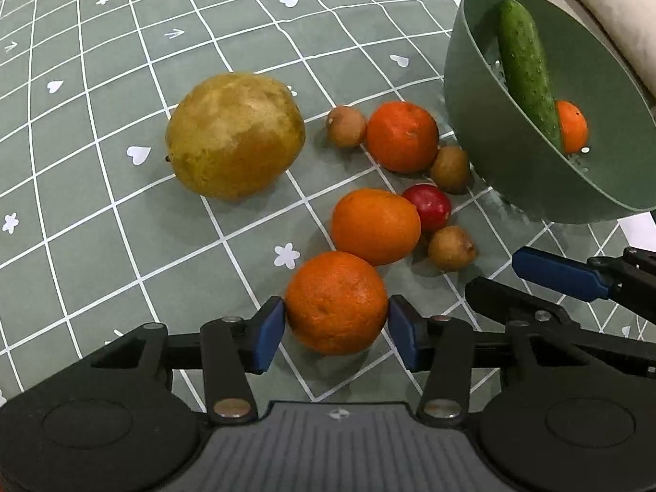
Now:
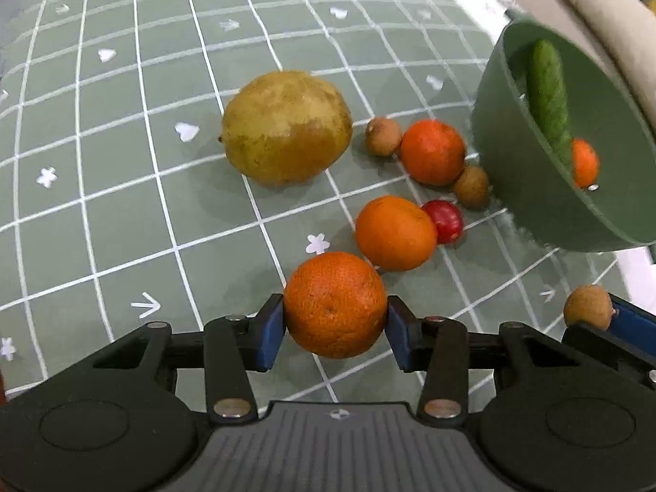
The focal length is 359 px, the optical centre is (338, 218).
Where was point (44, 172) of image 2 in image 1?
[7, 218]
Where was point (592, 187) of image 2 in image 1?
[584, 150]
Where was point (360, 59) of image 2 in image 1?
[316, 48]
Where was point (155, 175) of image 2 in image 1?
[112, 206]
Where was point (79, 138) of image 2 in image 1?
[36, 178]
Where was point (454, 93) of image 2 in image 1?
[423, 69]
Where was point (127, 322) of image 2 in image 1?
hidden
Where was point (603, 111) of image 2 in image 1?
[585, 67]
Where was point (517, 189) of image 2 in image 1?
[500, 165]
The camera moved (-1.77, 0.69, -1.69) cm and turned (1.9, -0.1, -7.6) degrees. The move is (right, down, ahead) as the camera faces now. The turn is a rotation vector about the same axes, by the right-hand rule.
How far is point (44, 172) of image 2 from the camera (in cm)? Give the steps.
In image 1: (7, 218)
Lens distortion: too large to triangulate
Depth ≈ 16.6 cm
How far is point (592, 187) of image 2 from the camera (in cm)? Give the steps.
In image 1: (584, 150)
Lens distortion: too large to triangulate
Depth ≈ 28.1 cm
